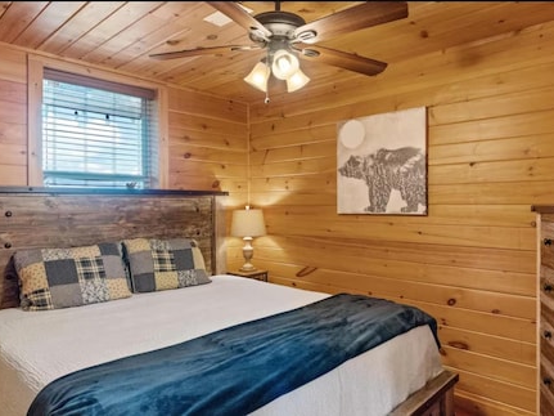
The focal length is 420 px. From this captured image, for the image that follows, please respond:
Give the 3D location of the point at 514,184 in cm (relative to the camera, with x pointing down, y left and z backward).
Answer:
(-13, -137, -238)

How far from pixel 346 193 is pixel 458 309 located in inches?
44.5

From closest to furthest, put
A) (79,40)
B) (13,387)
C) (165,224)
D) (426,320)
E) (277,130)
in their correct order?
(13,387)
(426,320)
(79,40)
(165,224)
(277,130)

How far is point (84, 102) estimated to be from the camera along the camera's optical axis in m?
2.96

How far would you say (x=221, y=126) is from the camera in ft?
12.3

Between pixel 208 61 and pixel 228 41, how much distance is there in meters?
0.44

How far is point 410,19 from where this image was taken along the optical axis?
2.16 metres

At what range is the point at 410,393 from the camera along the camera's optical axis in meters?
1.91

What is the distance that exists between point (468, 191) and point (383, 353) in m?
1.29

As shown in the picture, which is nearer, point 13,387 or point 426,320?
point 13,387

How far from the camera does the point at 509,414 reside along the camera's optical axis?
95.6 inches

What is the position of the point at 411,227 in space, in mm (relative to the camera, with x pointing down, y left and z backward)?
(132, -926, -2844)

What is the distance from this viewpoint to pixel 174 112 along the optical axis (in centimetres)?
338

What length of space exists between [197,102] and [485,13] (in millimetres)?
2296

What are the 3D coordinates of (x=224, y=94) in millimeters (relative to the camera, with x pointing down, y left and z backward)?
(-996, 461, -3686)

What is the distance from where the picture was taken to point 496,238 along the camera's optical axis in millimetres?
2458

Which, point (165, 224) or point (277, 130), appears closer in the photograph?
point (165, 224)

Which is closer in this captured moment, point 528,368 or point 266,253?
point 528,368

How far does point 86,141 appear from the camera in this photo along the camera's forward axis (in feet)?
9.74

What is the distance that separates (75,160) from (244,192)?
1543 mm

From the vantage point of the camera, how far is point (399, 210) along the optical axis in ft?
9.47

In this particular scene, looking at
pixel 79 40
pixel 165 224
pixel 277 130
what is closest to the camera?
pixel 79 40

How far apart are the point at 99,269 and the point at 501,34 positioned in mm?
2726
